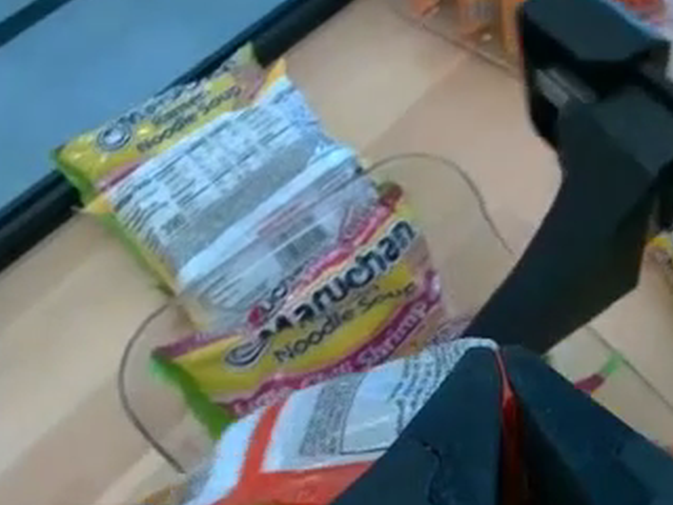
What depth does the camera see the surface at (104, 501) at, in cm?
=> Approximately 35.4 centimeters.
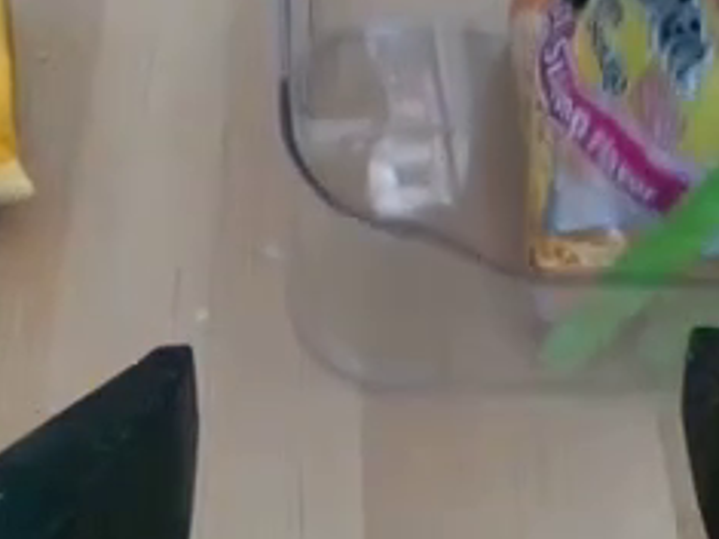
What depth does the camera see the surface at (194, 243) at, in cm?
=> Approximately 32.1 centimeters.
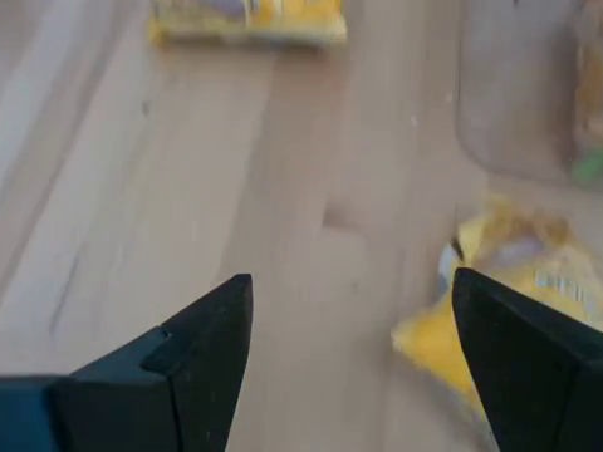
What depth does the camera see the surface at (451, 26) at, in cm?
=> Approximately 28.2 centimeters.
